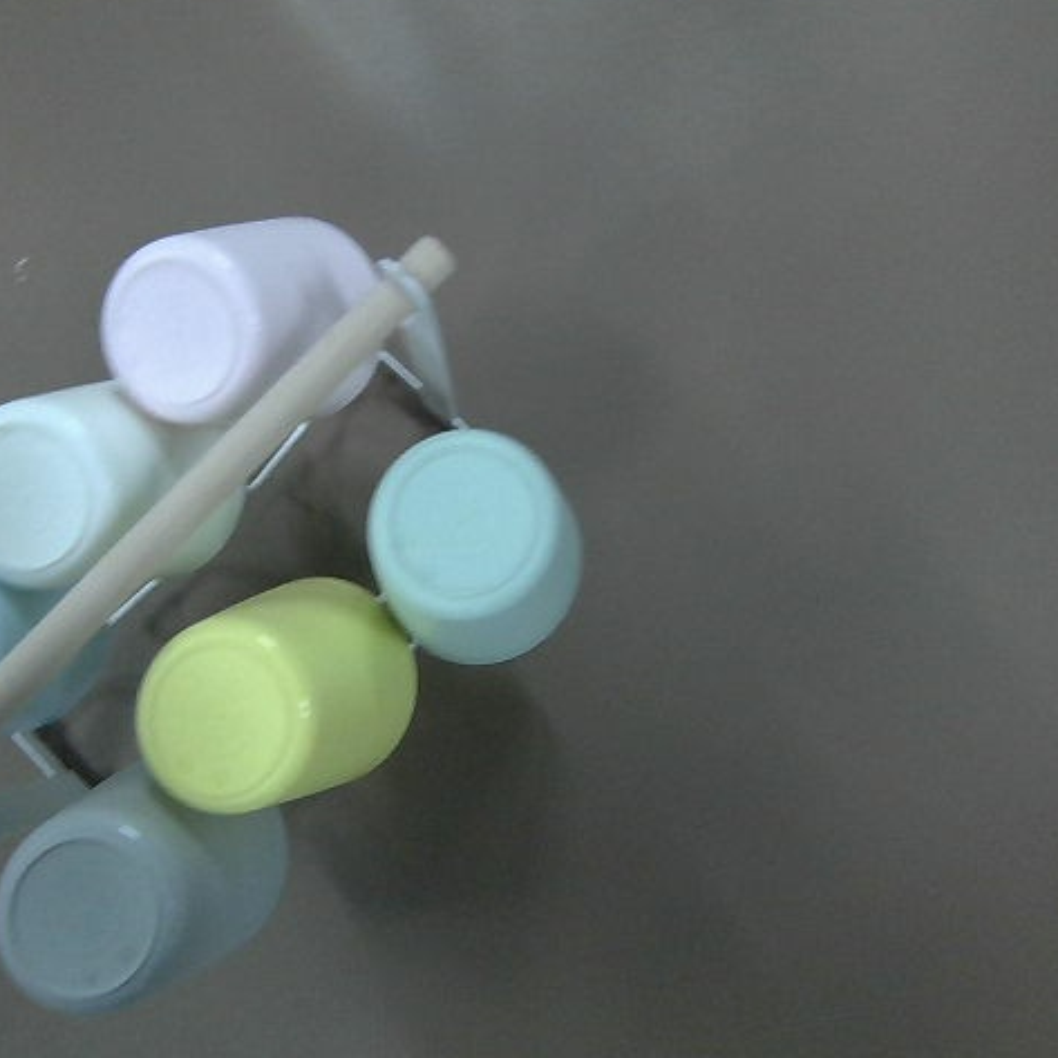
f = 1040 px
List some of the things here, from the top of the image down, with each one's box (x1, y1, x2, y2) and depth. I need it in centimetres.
white plastic cup: [101, 217, 378, 423], 32.4 cm
light teal plastic cup: [367, 429, 582, 664], 30.7 cm
yellow-green plastic cup: [136, 579, 416, 814], 30.2 cm

